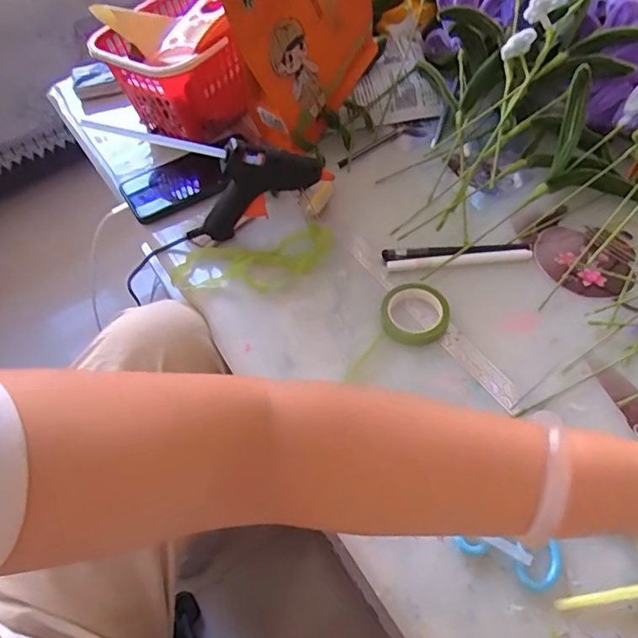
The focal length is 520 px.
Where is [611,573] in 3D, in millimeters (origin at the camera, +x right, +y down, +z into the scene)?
(194, 168, 342)

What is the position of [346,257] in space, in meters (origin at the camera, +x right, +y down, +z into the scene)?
(0.028, -0.063, 0.523)

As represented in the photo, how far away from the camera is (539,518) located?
0.841 ft

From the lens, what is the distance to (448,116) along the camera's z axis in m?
0.62

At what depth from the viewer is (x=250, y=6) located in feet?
1.55

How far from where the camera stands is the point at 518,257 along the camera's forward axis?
49.6 cm

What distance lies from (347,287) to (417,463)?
10.43 inches

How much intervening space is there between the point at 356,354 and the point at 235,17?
32.1 cm

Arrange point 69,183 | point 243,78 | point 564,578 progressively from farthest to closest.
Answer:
point 69,183
point 243,78
point 564,578

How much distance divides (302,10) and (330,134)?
139 mm

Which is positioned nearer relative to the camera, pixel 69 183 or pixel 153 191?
pixel 153 191

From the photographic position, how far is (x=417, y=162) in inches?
23.49

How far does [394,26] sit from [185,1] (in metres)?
0.29

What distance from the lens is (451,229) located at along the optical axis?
1.682 feet

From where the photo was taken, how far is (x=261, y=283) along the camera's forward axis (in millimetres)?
508

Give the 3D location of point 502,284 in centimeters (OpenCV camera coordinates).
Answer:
(17.3, -3.3, 48.5)

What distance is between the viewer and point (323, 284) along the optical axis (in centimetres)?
50.8

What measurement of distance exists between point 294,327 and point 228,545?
0.51 meters

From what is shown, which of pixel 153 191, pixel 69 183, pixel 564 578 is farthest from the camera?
pixel 69 183

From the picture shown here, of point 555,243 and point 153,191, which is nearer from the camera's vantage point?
point 555,243

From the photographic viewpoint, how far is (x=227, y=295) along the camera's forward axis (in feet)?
1.64

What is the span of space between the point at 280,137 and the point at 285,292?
235 mm

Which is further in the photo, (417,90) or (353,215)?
(417,90)
